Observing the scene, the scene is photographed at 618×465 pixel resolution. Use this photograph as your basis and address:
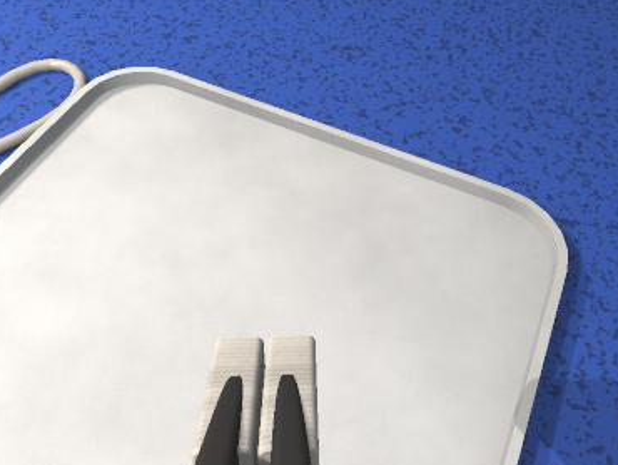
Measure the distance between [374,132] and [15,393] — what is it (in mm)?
211

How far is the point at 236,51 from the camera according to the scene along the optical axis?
1.251ft

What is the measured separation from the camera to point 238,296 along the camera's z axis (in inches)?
10.86

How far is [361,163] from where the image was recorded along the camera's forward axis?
1.071 ft

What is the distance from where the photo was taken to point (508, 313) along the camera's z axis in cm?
27.7

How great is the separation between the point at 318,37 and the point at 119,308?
211 mm

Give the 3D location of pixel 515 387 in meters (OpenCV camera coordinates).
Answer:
(0.082, 0.061, 0.256)

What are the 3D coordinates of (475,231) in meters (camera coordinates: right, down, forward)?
(0.078, 0.000, 0.303)

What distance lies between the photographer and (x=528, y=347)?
0.876 ft

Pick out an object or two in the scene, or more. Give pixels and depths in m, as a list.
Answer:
- tray (182, 253): 0.288 m

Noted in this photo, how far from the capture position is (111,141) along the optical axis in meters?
0.328

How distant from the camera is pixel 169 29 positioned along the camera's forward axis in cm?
39.1

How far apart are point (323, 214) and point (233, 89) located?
10.3 centimetres

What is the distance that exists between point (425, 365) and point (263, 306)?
0.233 ft

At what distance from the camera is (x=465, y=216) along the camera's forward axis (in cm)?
30.8
